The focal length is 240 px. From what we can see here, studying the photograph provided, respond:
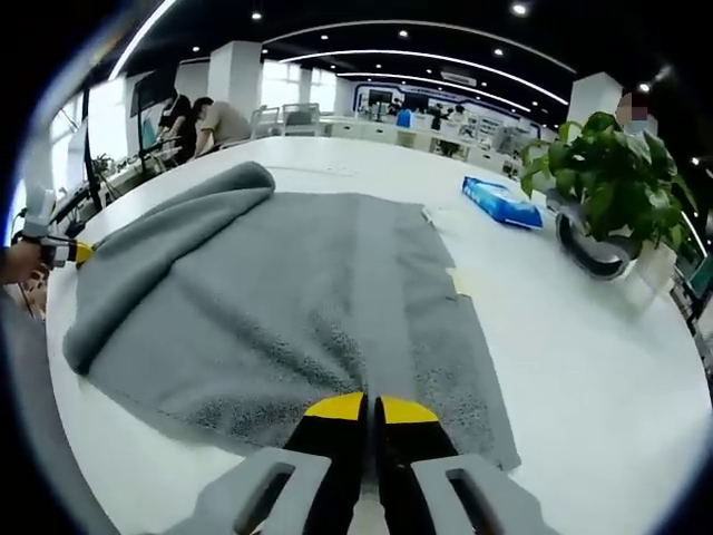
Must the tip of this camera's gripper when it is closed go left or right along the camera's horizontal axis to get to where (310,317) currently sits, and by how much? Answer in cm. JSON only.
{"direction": "left", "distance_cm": 4.7}

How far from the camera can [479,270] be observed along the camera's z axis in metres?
0.22

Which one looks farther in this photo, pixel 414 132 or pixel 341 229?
pixel 414 132

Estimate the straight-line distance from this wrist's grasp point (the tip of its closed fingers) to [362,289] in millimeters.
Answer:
67

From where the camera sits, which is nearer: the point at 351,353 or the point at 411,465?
the point at 411,465

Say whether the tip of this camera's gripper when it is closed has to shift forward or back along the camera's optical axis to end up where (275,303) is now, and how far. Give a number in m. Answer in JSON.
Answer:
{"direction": "forward", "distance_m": 0.024}

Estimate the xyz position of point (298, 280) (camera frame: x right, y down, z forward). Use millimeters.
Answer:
(-51, -3, 171)

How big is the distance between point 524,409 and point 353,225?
0.22 meters

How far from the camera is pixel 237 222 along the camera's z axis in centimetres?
24.0

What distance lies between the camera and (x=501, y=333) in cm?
16.1

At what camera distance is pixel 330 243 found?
21.0 centimetres

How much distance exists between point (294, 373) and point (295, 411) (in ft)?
0.07

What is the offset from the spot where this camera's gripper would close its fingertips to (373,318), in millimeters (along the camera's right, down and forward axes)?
(-6, -34, 21)

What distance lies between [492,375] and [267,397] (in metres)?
0.13

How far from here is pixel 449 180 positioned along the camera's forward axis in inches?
20.21

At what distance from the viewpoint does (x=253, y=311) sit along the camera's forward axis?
0.14 metres

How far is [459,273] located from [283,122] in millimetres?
2739

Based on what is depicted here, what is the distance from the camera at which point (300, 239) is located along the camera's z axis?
0.699 feet

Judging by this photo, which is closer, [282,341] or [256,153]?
[282,341]

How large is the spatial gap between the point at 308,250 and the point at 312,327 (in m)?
0.09

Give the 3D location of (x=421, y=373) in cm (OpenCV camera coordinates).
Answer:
(3.1, 4.9, 12.1)

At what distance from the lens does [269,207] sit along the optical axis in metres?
0.27

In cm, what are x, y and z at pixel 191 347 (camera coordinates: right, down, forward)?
(-11.1, 4.0, 11.5)

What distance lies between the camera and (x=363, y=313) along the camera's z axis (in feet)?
0.49

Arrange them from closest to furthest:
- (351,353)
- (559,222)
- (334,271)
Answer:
(351,353) → (334,271) → (559,222)

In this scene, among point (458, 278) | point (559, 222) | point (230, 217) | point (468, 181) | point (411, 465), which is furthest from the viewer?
point (468, 181)

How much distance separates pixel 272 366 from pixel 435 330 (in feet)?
0.33
